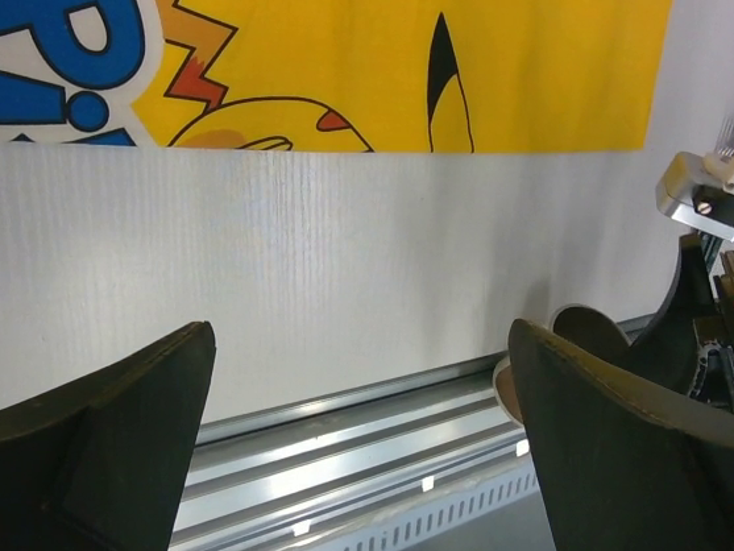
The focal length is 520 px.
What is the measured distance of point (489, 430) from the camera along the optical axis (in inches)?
17.12

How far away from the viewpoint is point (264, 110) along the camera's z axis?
26.1 cm

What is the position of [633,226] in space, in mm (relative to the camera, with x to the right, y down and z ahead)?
(233, -43, 452)

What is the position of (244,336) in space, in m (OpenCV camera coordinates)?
(-0.071, 0.035, 0.297)

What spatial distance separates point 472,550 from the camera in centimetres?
46.8

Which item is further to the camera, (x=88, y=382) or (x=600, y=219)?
(x=600, y=219)

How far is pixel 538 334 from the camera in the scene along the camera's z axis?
12.5 cm

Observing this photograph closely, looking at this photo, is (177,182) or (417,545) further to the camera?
(417,545)

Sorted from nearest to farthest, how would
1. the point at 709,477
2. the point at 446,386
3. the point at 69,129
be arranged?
the point at 709,477 → the point at 69,129 → the point at 446,386

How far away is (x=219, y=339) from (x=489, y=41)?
0.799ft

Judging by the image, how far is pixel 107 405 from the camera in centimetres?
8.7

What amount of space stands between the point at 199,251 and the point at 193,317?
37 mm

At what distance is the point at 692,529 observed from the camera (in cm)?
6.8

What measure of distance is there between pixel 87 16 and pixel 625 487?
0.251 m

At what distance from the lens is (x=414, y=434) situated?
391mm

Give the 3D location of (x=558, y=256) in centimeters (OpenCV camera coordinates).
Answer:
(15.3, -1.5, 41.4)

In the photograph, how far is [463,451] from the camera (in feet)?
1.398

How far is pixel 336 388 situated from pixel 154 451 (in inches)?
9.43

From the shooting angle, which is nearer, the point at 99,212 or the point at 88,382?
the point at 88,382

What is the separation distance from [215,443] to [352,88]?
8.83 inches

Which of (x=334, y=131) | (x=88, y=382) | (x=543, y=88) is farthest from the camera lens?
(x=543, y=88)

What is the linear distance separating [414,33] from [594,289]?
0.920 ft

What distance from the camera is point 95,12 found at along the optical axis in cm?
21.3
